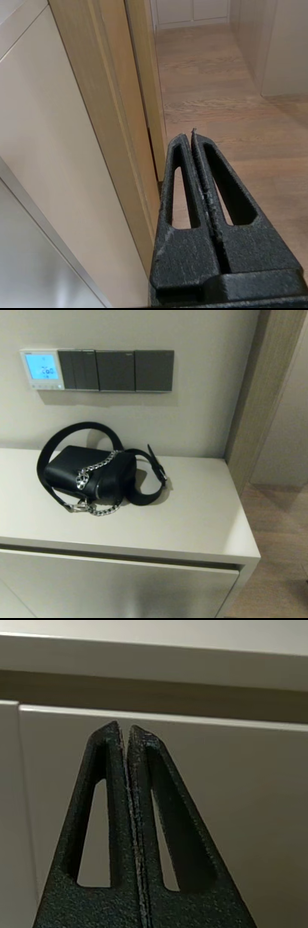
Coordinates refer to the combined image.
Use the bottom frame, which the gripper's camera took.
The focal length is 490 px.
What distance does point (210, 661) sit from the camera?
10.86 inches

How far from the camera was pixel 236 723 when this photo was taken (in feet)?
1.023

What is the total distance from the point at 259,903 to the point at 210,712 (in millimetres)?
231

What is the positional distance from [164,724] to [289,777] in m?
0.098

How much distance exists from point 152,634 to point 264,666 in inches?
2.57

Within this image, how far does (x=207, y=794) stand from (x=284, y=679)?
3.97 inches

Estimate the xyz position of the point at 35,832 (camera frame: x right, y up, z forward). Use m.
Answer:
(-0.096, -0.047, 0.386)

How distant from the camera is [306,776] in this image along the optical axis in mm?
343

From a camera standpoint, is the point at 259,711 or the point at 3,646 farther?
the point at 259,711

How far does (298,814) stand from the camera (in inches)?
14.66

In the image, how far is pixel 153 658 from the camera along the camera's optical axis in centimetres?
27.3

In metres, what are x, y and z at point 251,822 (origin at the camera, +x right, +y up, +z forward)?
(0.070, -0.035, 0.377)

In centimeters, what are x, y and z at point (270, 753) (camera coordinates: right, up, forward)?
(7.4, 1.3, 32.7)

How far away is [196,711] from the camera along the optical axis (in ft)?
1.013

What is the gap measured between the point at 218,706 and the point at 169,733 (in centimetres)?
3.4

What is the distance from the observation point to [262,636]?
0.929 feet

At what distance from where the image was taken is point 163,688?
0.977 feet

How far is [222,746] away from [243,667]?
0.058m

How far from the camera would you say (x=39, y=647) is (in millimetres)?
263
